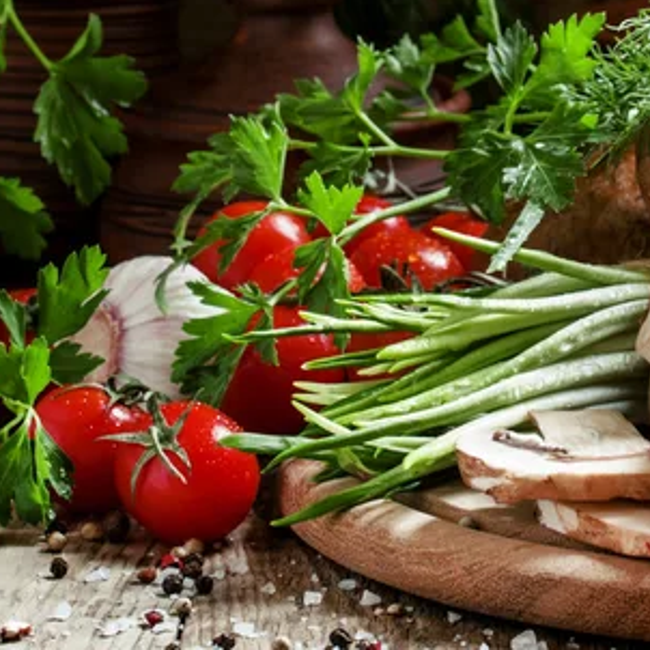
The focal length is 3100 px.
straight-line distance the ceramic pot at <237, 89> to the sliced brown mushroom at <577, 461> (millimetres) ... 261
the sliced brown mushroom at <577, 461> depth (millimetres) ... 737
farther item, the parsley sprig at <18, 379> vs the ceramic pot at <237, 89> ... ceramic pot
